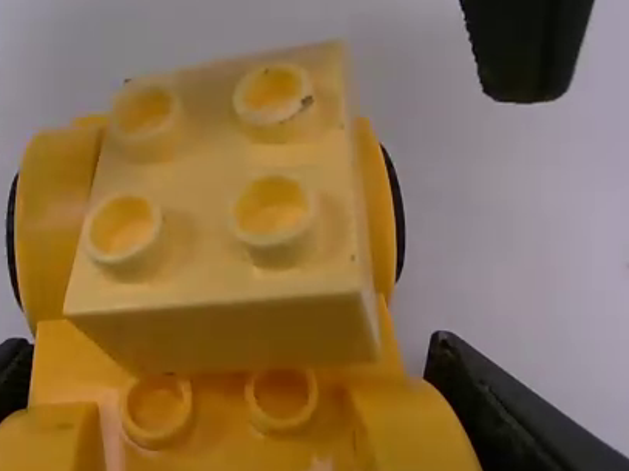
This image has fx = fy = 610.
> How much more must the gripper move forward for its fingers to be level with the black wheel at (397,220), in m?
0.013 m.
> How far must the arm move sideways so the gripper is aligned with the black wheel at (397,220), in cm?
2.7 cm to the right.
